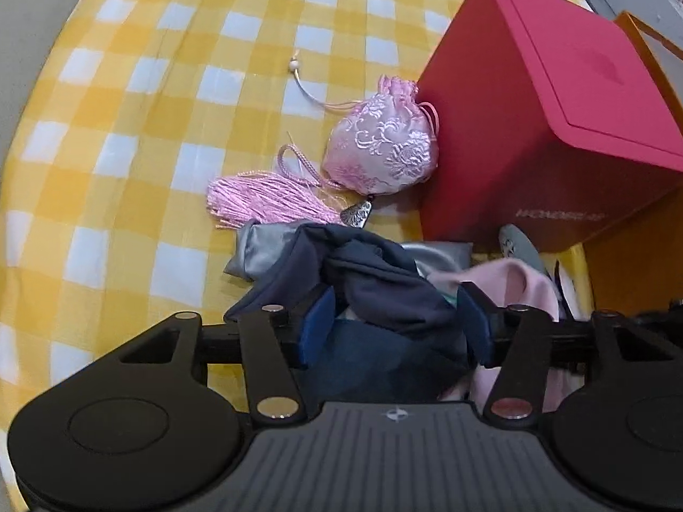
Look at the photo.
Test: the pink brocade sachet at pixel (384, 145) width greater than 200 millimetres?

No

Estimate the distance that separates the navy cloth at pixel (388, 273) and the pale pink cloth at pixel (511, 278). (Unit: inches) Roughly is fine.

2 inches

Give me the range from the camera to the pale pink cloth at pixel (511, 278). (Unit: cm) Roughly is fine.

16 centimetres

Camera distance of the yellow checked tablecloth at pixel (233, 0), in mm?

264 millimetres

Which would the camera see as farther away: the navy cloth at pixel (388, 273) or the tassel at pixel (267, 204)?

The tassel

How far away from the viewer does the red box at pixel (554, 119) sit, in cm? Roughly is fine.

14 centimetres

